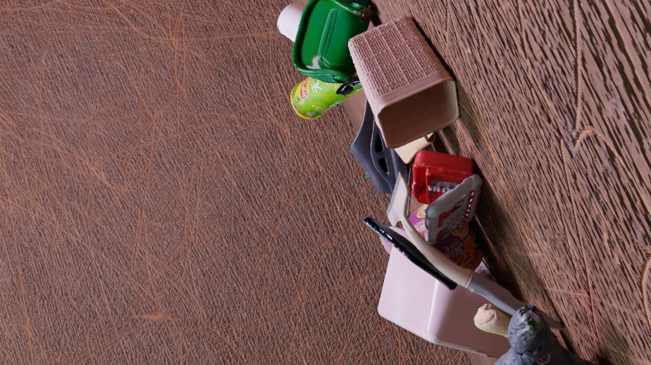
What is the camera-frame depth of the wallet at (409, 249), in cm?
81.5
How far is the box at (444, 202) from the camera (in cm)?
84.6
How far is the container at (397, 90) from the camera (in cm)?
72.3
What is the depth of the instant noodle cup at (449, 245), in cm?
101.0
